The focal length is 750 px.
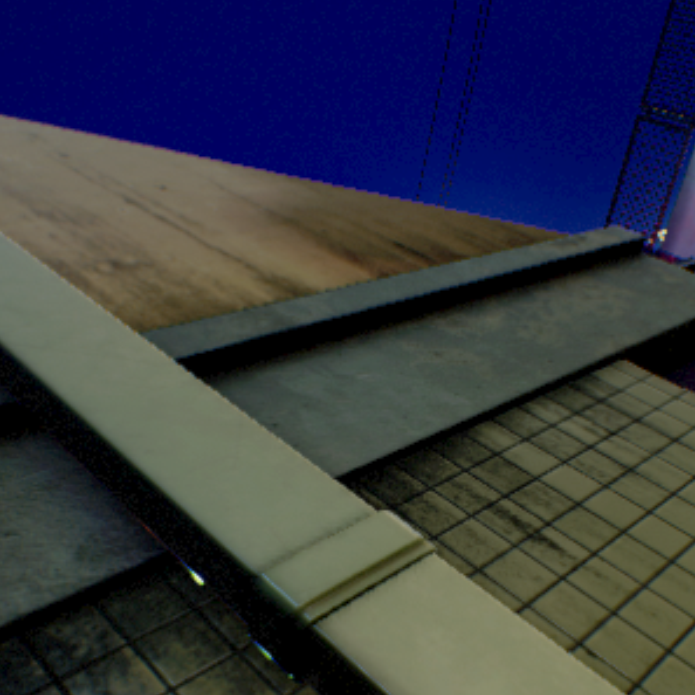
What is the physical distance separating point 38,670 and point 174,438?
49 centimetres

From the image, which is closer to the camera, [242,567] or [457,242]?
[242,567]

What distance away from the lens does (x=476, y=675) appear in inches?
41.0

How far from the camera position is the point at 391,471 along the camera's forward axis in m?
1.93

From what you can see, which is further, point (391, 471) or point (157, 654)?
point (391, 471)

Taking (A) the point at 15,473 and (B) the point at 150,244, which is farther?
(B) the point at 150,244

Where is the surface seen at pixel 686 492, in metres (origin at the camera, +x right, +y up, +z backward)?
(0.95, -0.41, -1.98)

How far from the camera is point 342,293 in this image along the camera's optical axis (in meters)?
2.68

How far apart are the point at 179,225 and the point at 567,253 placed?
170 centimetres

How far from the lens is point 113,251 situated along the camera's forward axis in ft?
10.1

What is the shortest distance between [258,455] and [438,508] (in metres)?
0.53

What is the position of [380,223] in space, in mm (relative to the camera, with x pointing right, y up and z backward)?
(178, 577, -3824)

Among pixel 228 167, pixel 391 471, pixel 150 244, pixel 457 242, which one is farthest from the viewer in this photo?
pixel 228 167

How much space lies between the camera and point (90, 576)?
1.45 meters

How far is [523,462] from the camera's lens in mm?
2035

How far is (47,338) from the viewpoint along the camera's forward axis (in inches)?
73.0

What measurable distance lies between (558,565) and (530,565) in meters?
0.07

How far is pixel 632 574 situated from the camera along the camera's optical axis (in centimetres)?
165

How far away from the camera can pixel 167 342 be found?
2203mm

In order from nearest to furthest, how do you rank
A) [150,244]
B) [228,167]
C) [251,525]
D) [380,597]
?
[380,597] < [251,525] < [150,244] < [228,167]

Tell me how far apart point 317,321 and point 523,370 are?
69 cm

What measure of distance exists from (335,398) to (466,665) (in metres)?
1.18

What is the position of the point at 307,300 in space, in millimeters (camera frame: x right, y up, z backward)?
(-122, 137, -2586)
